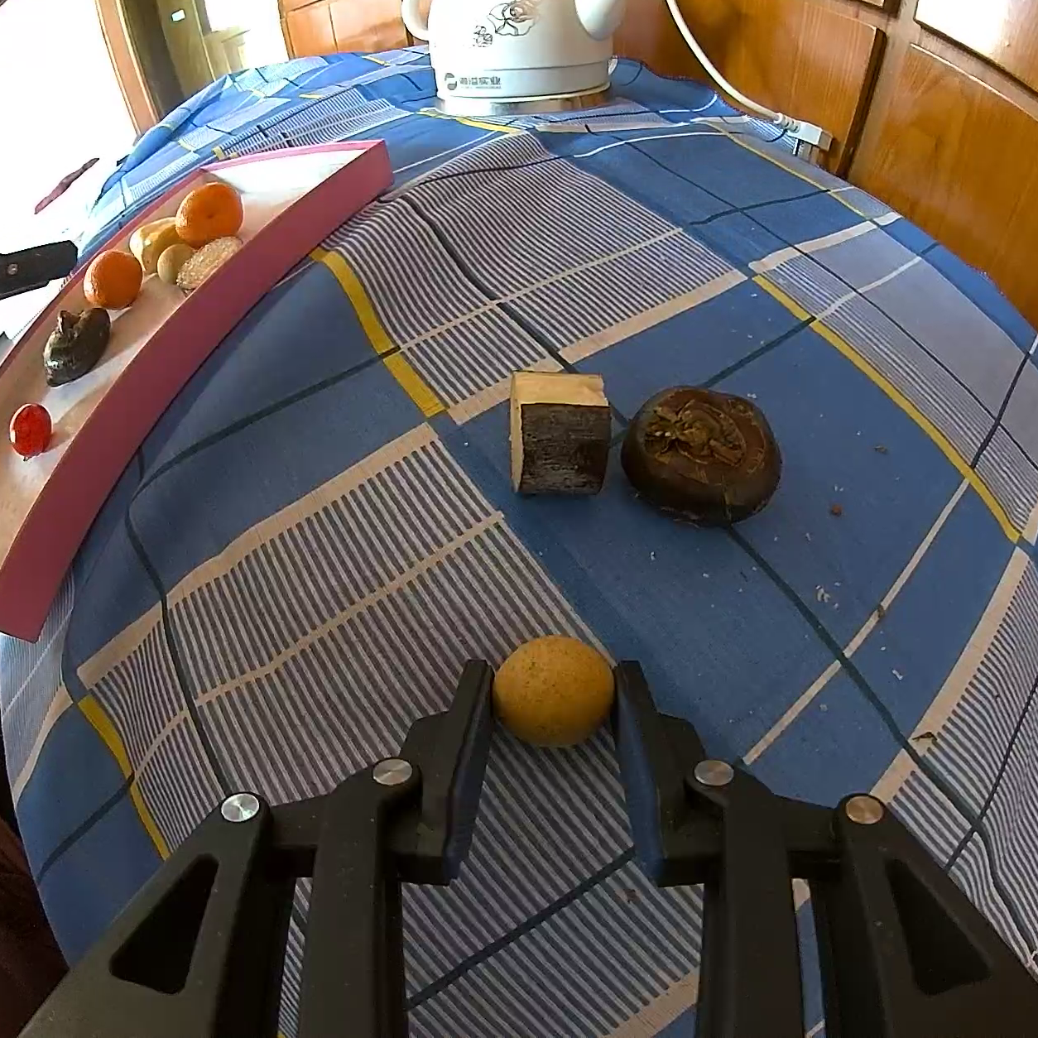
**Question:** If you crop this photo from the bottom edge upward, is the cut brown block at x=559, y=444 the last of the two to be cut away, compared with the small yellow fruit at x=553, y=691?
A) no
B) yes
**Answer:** B)

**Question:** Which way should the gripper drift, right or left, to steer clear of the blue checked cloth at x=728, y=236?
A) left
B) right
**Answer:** A)

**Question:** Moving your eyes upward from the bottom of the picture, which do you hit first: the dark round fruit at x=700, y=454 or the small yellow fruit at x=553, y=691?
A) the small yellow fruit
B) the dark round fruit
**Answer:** A)

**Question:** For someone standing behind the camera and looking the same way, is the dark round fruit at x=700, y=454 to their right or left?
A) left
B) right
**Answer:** B)

